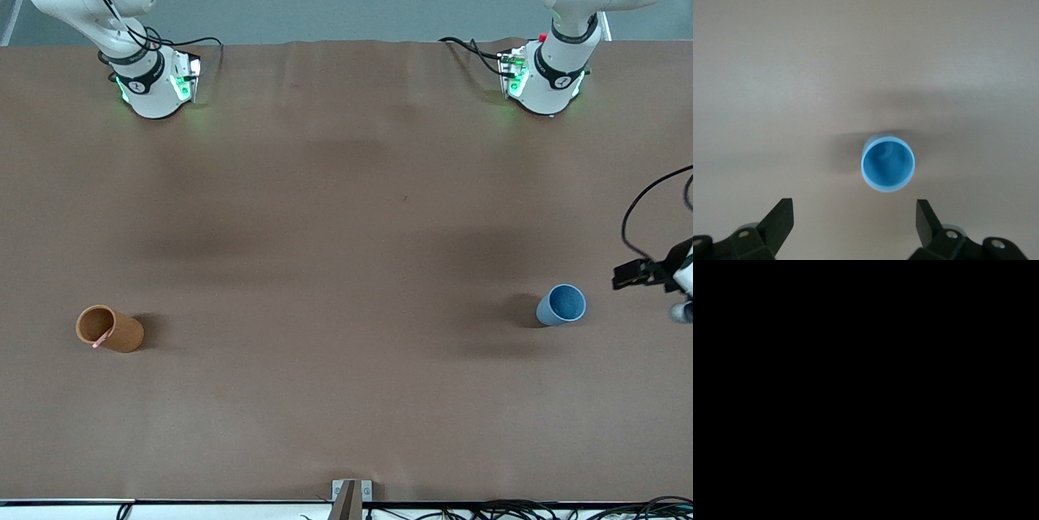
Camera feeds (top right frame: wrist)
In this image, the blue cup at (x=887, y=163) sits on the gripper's right.
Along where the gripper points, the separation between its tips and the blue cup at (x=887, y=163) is 21.8 cm.
